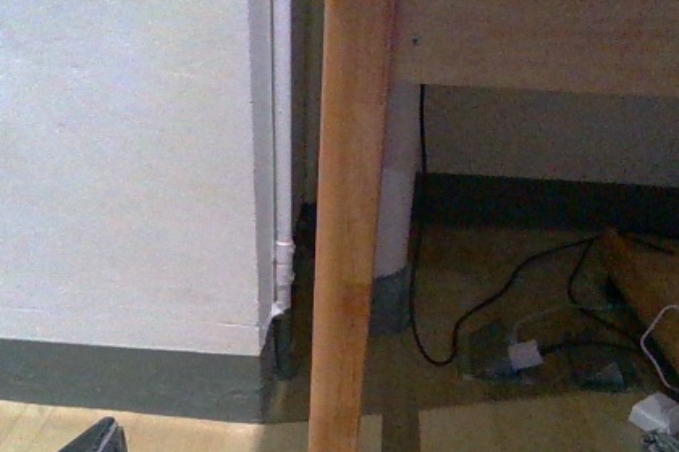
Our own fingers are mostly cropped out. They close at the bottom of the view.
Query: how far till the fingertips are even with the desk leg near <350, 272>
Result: 27.4 centimeters
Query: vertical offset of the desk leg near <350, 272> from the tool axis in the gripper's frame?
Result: down 10.5 centimeters
